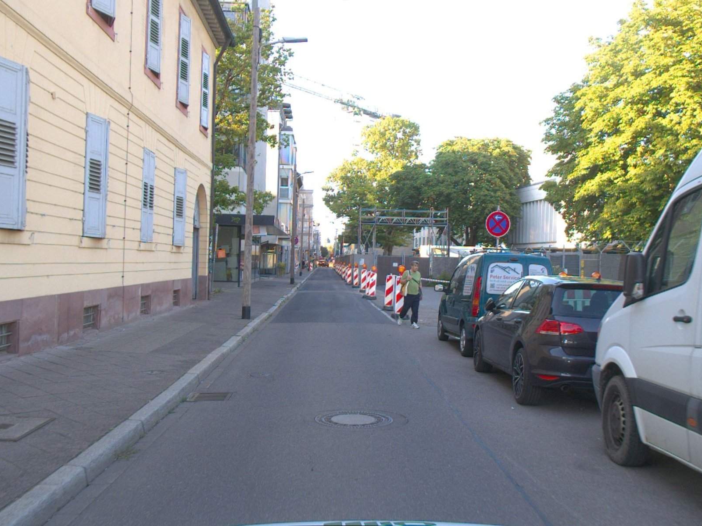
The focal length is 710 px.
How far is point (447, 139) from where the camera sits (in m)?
76.7

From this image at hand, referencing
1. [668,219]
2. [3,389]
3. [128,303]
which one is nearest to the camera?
[668,219]

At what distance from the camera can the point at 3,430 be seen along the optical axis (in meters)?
5.76

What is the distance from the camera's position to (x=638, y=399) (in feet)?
18.3

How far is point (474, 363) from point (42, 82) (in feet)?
25.4

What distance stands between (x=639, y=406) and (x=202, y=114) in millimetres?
19485

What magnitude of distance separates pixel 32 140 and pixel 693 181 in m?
8.50

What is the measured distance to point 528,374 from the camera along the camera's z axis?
783cm

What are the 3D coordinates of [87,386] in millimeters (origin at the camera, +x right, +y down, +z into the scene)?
(-2942, 1317, 7899)

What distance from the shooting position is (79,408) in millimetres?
6746

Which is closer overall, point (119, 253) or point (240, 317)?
point (119, 253)

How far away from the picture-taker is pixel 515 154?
73167 millimetres

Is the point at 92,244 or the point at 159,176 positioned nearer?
the point at 92,244

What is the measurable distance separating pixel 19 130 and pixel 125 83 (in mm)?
5425

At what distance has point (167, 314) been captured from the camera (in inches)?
708

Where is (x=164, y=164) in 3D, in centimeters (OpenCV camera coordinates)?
(-471, -238, 1778)

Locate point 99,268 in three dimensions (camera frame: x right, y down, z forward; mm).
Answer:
(-4591, 98, 12874)

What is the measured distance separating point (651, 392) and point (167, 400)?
4665mm

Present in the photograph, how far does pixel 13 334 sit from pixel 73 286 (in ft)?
6.83

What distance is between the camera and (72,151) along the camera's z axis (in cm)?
1143

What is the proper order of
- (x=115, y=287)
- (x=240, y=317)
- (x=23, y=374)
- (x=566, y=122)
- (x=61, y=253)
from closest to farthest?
(x=23, y=374)
(x=61, y=253)
(x=115, y=287)
(x=240, y=317)
(x=566, y=122)

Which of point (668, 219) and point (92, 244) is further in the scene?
point (92, 244)

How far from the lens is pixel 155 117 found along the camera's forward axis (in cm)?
1642
